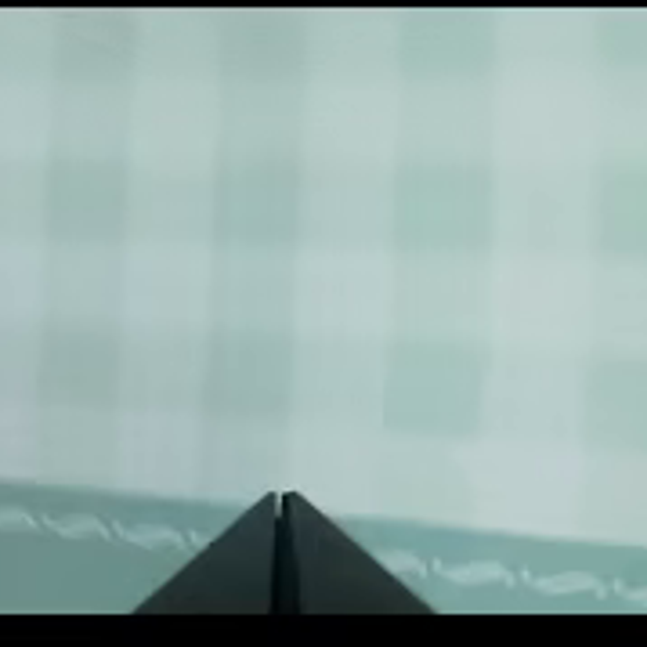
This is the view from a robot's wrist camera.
Estimate depth: point 294,272. Reply in plain English. Answer: I'd estimate 38.1 cm.
Need depth of point 88,160 from the camera. Reply in plain English. Answer: Estimated at 40.0 cm.
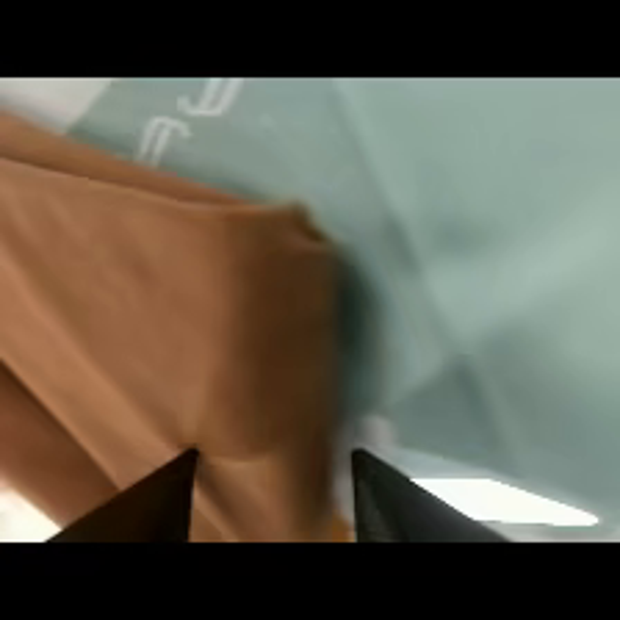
Estimate depth: point 416,460. Reply in plain English. Answer: I'd estimate 17.0 cm.
Need depth of point 289,145 from the camera. Reply in plain English. Answer: Estimated at 15.0 cm.
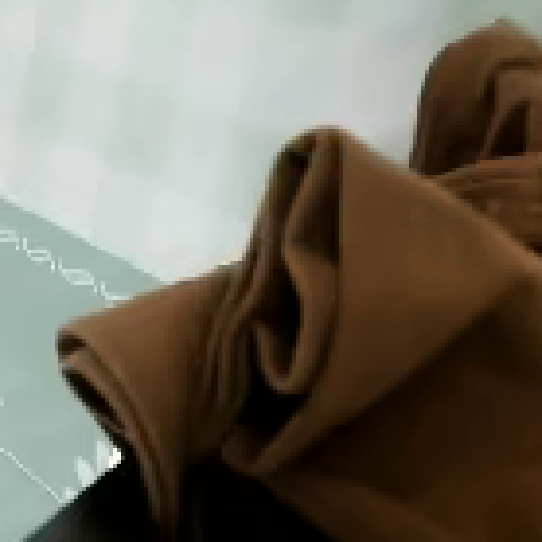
Estimate depth: point 157,5. Reply in plain English. Answer: I'd estimate 40.7 cm.
Need depth of point 185,9 from the camera. Reply in plain English. Answer: Estimated at 39.5 cm.
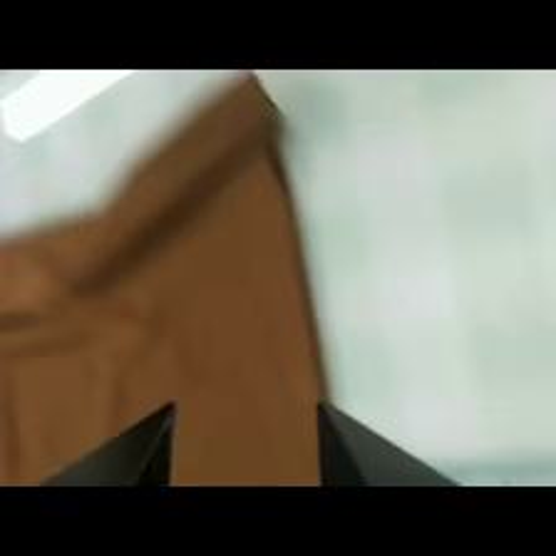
Estimate depth: point 353,212. Reply in plain English. Answer: I'd estimate 31.3 cm.
Need depth of point 341,269 from the camera. Reply in plain English. Answer: Estimated at 32.1 cm.
